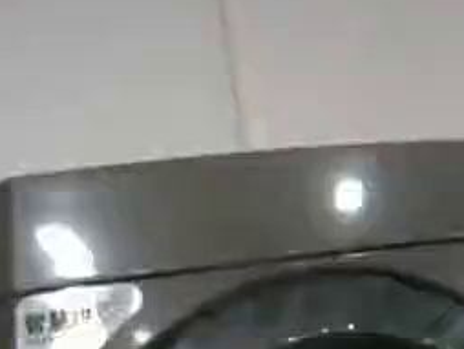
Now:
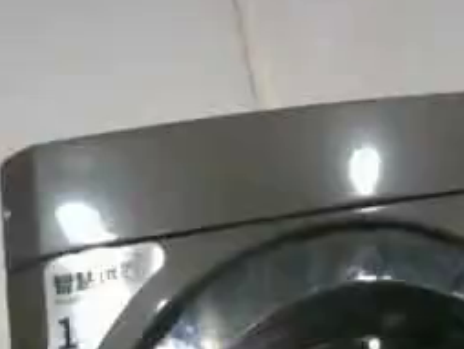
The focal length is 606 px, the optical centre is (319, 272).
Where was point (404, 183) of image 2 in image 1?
[390, 230]
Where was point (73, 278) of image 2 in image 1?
[46, 318]
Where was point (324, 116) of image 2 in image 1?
[311, 159]
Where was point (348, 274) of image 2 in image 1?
[329, 321]
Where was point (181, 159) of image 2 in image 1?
[165, 198]
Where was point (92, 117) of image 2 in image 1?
[76, 145]
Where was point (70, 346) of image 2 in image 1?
out of view
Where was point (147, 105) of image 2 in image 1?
[133, 135]
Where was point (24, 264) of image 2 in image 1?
out of view
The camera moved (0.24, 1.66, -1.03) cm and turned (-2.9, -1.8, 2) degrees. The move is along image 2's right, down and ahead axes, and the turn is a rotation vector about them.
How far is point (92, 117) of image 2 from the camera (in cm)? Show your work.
In image 1: (76, 145)
Lens distortion: small
With the camera's turn undone = (76, 145) rotated by (2.9, 1.8, -2) degrees = (90, 123)
Disparity in y = 123 - 117 = 6 px, too small to triangulate
Depth ≈ 141.9 cm
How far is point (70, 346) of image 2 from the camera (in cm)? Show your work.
In image 1: out of view, so can't triangulate
Depth ≈ 56.7 cm
